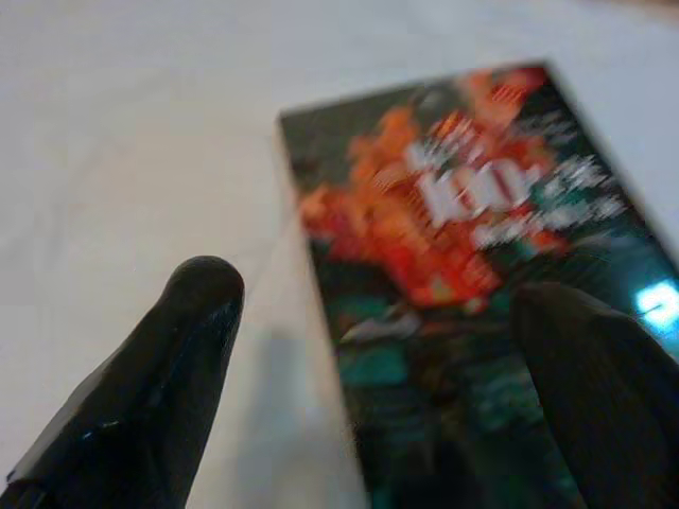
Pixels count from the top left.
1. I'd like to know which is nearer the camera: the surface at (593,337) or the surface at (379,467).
surface at (593,337)
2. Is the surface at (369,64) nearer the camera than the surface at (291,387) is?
no
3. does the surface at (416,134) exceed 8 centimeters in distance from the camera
yes
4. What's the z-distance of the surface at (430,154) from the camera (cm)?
17.8
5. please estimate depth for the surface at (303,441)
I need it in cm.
13.6
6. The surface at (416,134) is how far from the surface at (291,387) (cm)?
11.5
